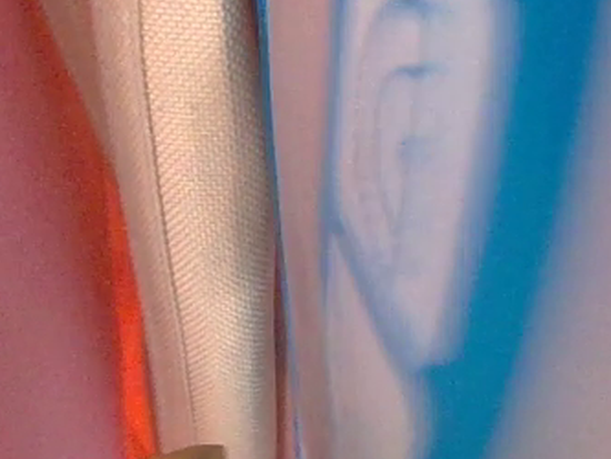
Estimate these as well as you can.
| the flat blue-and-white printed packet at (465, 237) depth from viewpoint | 7.0 centimetres. |
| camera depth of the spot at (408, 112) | 7.5 centimetres. |
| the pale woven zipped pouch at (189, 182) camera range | 13.6 centimetres. |
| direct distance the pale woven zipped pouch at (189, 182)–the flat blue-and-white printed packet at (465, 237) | 7.7 centimetres. |
